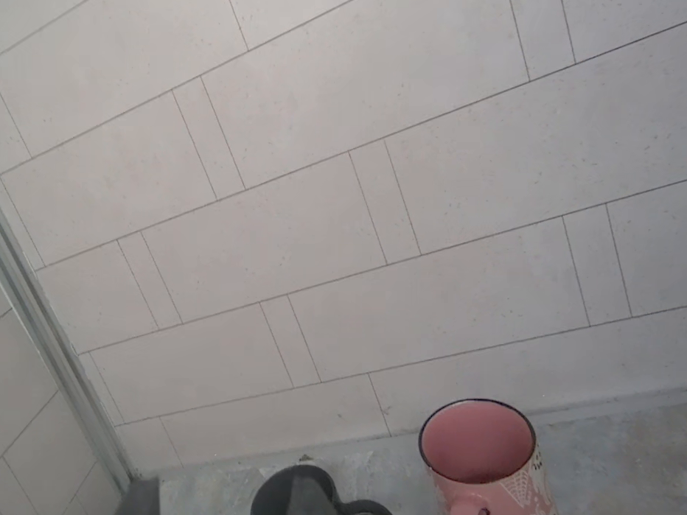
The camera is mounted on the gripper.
Query: What's the range from the camera to pixel (x=99, y=438)?
a. 26 in
b. 52 in
c. 12 in
Result: a
Query: How much is the distance from pixel (x=558, y=97) to pixel (x=304, y=100)?
a. 9 in
b. 19 in
Result: a
Query: In this picture, how far from the camera is pixel (x=602, y=331)?
a. 4 in
b. 7 in
c. 24 in
d. 13 in
Result: c
Query: How far into the scene is pixel (x=151, y=465), counting from the camera?
a. 88 in
b. 51 in
c. 17 in
d. 29 in
Result: d
Query: What's the distance from my viewpoint to pixel (x=486, y=344)?
a. 5 in
b. 11 in
c. 25 in
d. 54 in
Result: c
Query: Give me the depth of pixel (x=230, y=236).
a. 212 in
b. 49 in
c. 23 in
d. 102 in
Result: c
